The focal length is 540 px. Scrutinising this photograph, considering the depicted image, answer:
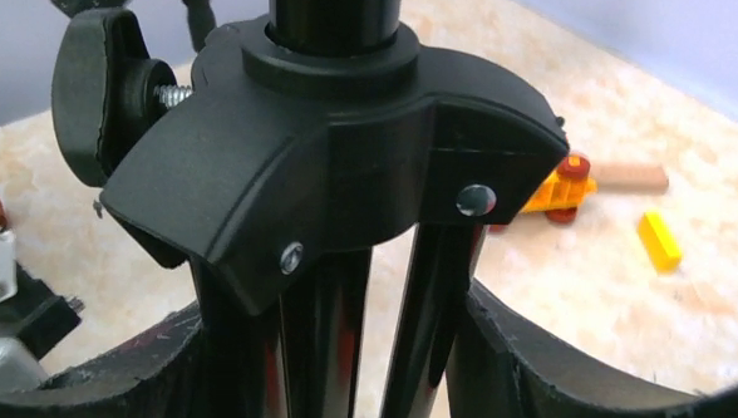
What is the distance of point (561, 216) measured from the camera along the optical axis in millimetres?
482

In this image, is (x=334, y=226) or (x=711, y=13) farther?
(x=711, y=13)

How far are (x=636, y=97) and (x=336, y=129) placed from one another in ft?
2.13

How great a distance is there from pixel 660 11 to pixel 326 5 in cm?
70.1

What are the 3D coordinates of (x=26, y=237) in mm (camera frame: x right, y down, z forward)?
(-300, 25, 472)

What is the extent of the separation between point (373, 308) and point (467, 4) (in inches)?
20.66

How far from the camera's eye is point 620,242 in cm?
47.7

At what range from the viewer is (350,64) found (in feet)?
0.24

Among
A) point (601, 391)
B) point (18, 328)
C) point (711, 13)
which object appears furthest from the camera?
point (711, 13)

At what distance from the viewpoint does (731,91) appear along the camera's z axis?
615mm

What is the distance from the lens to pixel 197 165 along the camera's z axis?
0.228ft

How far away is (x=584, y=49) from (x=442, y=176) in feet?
2.27

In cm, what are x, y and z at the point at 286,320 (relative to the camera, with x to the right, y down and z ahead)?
(-1.4, 1.9, 9.5)

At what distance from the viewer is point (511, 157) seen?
0.08 metres

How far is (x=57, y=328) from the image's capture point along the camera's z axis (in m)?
0.13

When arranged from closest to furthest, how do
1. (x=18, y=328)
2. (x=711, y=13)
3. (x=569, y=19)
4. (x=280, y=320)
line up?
1. (x=280, y=320)
2. (x=18, y=328)
3. (x=711, y=13)
4. (x=569, y=19)

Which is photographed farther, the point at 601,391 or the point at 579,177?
the point at 579,177

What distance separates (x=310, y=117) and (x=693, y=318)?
0.45m

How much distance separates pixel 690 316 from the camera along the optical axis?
42.7cm

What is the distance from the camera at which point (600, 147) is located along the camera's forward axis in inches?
22.17

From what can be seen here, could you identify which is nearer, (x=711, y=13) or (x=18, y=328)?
(x=18, y=328)

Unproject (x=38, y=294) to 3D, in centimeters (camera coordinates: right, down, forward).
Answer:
(-8.1, 2.1, 13.3)

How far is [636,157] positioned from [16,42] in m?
0.67
